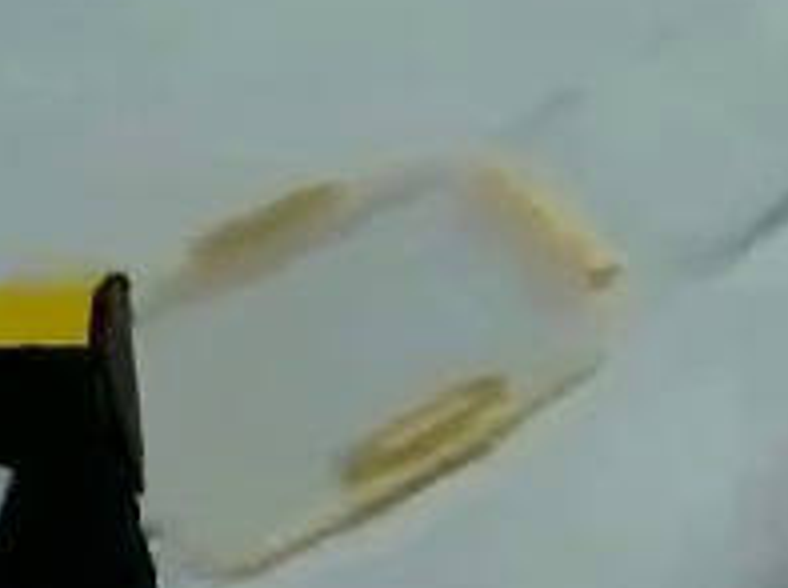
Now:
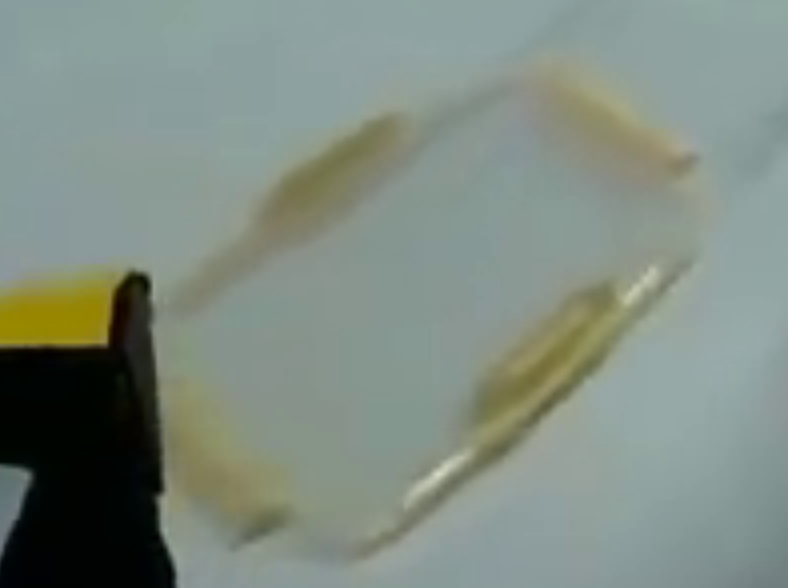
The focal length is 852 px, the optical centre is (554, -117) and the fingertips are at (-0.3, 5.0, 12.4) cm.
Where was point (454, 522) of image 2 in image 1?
[321, 565]
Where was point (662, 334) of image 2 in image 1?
[556, 428]
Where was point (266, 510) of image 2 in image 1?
[153, 520]
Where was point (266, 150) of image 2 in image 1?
[219, 195]
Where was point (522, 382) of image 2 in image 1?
[396, 454]
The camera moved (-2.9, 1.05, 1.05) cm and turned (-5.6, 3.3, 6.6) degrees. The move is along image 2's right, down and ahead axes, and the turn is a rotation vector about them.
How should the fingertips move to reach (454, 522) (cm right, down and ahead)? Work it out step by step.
In image 1: (321, 565)
Lens distortion: too large to triangulate
Depth by eye ≈ 18.7 cm
Right of the camera ≈ -2.8 cm
Down from the camera ≈ 17.8 cm
Offset = (right, down, depth) - fingertips = (-2.8, 17.8, 18.7) - (-0.3, 5.0, 12.4) = (-2.5, 12.8, 6.3) cm
Would closing now pinch that exact spot? no
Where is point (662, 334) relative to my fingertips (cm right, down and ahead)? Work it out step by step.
In image 1: (556, 428)
Lens distortion: large, but it mostly cancels out here
Corrected for the turn = (556, 428) rotated by (5.6, -3.3, -6.6) degrees = (563, 316)
Shift in x = 563 - 662 = -99 px
Pixels from centre = 563 - 554 = 9 px
Depth = (focal length · move right - pixels from centre · move ahead) / shift = (852 · (-2.9) - 9 · 1.05) / (-99) = (-2470.8 - 9.45) / (-99) = -2480.25 / (-99) = 25.1 cm
Right of the camera ≈ 3.5 cm
Down from the camera ≈ 14.8 cm
Offset = (right, down, depth) - fingertips = (3.5, 14.8, 25.1) - (-0.3, 5.0, 12.4) = (3.8, 9.8, 12.7) cm
Would closing now pinch that exact spot? no
